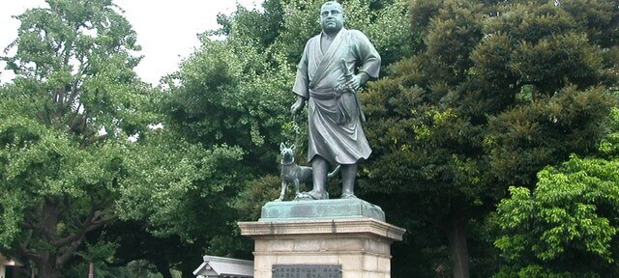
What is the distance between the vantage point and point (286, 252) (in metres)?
7.99

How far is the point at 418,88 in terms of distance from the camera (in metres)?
14.6

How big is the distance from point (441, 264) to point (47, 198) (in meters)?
12.2

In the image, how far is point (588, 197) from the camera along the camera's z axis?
11.6m

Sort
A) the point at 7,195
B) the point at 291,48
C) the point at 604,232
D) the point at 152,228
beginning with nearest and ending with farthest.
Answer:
1. the point at 604,232
2. the point at 291,48
3. the point at 7,195
4. the point at 152,228

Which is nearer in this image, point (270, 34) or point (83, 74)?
point (270, 34)

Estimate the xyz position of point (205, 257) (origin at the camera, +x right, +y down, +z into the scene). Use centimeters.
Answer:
(-197, 224, 1469)

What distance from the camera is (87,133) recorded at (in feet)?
84.5

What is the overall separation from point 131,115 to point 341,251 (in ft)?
57.2

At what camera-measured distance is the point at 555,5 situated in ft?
47.1

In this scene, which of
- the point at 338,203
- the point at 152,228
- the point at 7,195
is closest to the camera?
the point at 338,203

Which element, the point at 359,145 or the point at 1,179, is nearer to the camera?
the point at 359,145

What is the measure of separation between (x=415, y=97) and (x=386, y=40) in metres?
2.44

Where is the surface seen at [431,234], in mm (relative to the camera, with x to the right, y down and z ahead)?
(2753, 2144, 17469)

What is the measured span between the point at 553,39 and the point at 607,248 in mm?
3650

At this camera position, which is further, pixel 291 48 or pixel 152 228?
pixel 152 228

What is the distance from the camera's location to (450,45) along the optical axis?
48.1ft

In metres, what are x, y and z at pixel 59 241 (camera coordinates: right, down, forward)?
(-8.09, 3.33, 25.12)

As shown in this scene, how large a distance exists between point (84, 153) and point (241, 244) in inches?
259

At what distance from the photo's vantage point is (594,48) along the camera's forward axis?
13555mm

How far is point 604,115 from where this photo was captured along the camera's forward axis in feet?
41.8

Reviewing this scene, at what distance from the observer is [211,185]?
1725 cm

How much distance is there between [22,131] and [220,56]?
842cm
